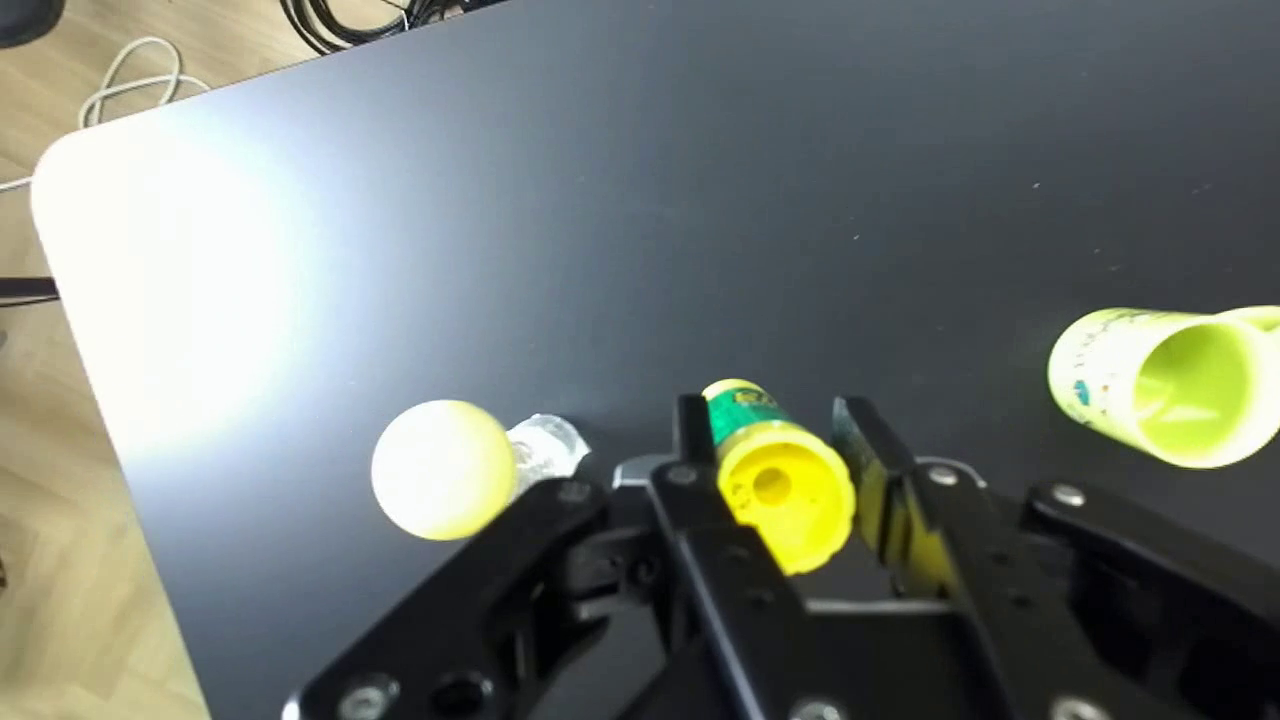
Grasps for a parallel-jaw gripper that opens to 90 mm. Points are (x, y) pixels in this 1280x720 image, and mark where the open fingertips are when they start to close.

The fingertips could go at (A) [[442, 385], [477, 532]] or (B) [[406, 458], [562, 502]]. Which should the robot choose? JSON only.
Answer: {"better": "A", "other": "finger_hits_object"}

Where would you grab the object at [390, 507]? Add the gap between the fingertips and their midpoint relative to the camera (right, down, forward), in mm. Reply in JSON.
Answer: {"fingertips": [[401, 390], [508, 515]], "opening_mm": 88, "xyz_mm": [-102, 48, 394]}

